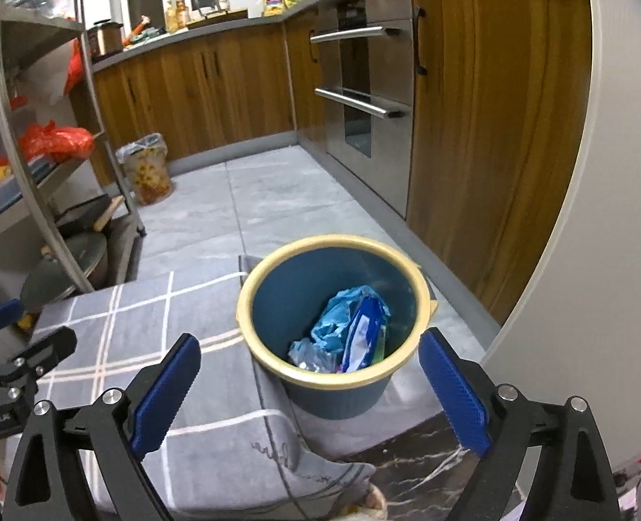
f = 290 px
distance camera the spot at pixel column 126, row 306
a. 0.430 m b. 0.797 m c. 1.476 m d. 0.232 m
a. 0.430 m
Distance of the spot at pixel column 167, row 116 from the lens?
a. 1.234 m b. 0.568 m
a. 1.234 m
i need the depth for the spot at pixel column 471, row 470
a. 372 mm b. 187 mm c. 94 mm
a. 372 mm
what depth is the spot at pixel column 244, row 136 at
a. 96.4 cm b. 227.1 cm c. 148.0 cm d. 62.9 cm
c. 148.0 cm
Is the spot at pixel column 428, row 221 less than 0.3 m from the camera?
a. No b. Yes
a. No
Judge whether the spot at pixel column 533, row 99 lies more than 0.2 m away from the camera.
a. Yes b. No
a. Yes
